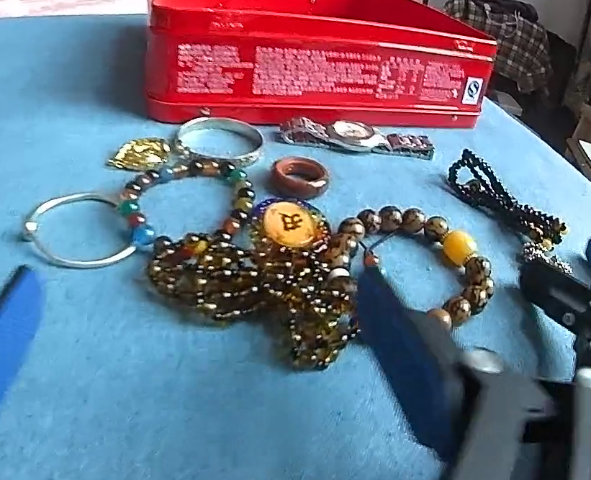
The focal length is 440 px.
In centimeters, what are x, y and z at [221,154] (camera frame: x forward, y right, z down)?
(22.5, -3.8, -4.4)

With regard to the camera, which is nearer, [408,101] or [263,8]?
[408,101]

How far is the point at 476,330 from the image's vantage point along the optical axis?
15.7cm

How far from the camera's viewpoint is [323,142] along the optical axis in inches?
9.80

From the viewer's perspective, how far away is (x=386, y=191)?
0.726ft

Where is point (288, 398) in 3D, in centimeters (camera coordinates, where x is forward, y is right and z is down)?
(12.4, 0.0, 4.6)

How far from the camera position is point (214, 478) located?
0.101 meters

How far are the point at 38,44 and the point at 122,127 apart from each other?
0.658 ft

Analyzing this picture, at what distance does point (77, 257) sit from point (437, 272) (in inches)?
5.59

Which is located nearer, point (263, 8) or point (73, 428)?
point (73, 428)

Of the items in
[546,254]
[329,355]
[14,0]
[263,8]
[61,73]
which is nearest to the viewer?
[329,355]

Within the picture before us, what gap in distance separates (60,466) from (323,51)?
234 mm

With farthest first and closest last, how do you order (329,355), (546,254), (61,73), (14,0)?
1. (14,0)
2. (61,73)
3. (546,254)
4. (329,355)

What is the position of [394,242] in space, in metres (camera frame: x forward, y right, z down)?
(0.191, 0.043, 0.002)

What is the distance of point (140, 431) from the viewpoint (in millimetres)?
106

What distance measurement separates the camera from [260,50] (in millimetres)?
226

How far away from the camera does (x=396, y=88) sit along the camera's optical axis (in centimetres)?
26.8

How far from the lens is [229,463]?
105 millimetres

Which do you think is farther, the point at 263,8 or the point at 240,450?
the point at 263,8

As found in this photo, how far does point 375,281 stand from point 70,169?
154 millimetres

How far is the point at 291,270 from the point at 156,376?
56 millimetres

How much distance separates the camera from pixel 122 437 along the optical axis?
103mm

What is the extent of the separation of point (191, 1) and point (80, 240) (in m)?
0.332
